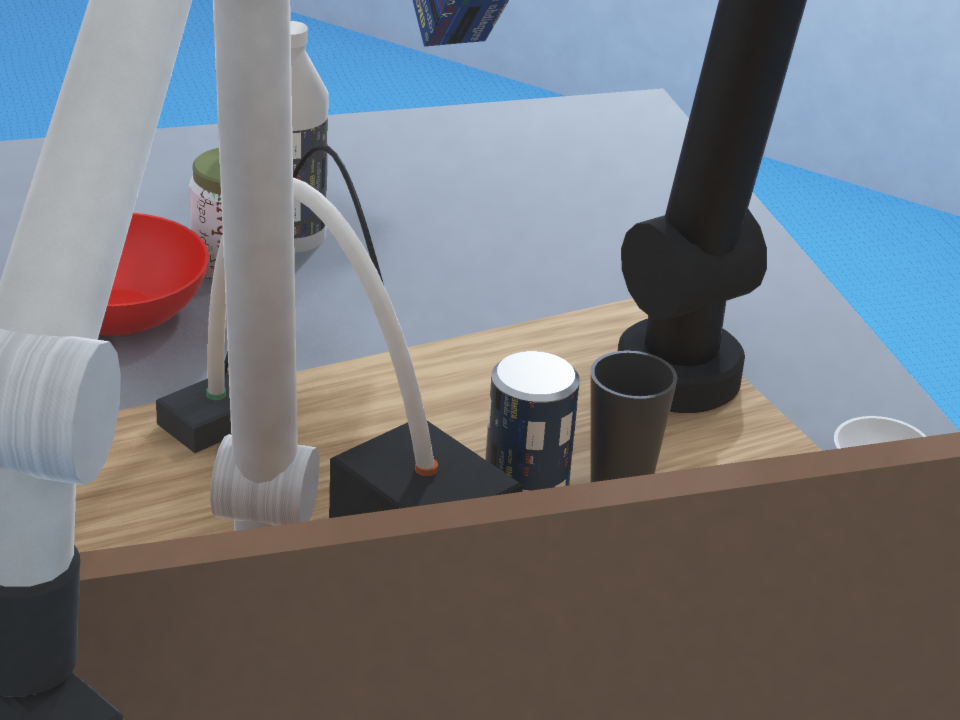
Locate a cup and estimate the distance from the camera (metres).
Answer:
(628, 413), 1.475 metres

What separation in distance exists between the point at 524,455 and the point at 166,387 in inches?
13.60

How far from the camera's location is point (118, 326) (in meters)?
1.663

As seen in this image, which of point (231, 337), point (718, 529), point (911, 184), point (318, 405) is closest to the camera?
point (718, 529)

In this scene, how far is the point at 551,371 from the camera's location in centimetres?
147.1

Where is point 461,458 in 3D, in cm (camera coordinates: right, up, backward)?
(-1.3, -7.1, -141.5)

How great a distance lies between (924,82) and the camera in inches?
148.44

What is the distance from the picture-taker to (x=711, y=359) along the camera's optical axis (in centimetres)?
165.9

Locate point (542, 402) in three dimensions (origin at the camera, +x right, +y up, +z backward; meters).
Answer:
(0.046, -0.031, -1.444)

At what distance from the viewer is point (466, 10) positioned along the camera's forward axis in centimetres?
177.5

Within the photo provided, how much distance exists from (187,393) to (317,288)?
9.49 inches

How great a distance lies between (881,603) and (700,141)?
0.574m

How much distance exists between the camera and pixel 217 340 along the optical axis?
60.64 inches

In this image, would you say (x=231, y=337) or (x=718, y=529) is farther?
(x=231, y=337)

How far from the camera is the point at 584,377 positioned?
169.1 centimetres

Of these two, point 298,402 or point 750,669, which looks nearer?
point 750,669

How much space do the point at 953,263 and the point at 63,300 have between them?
10.332 ft

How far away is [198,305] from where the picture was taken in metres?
1.756
